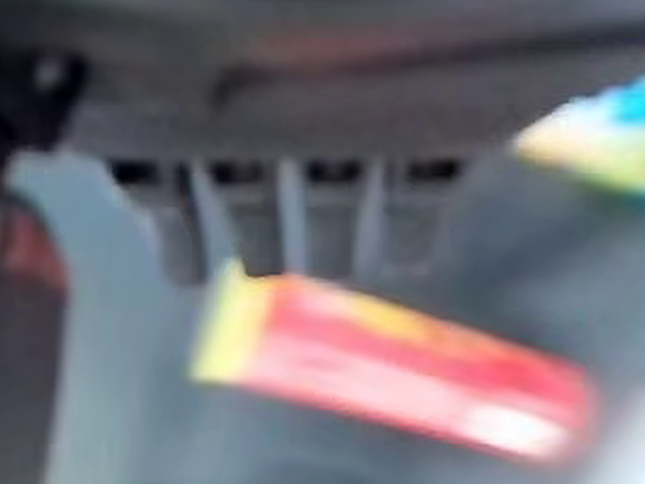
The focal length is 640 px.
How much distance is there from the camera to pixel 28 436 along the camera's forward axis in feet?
0.247

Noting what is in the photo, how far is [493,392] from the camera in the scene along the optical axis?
29.4 centimetres

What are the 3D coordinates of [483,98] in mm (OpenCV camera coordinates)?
(15, -14, 63)

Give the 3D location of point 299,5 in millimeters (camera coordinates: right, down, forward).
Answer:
(-2, -18, 50)

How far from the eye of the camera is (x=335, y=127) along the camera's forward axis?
0.070m

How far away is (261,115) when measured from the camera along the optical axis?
0.067 meters

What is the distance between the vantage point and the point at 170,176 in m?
0.098

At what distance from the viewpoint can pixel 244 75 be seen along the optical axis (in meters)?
0.059

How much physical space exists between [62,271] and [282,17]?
1.77 inches

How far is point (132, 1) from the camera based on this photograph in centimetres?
4.9

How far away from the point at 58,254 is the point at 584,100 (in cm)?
6.1

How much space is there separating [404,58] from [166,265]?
0.260ft

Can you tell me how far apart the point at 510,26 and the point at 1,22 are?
4.0 centimetres

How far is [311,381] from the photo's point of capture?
28.0 cm

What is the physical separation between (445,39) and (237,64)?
1.8 centimetres

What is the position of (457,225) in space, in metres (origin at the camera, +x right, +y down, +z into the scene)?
(0.101, -0.012, 0.481)

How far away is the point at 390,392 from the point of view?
283mm

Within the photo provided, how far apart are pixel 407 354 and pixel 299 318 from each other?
0.052m
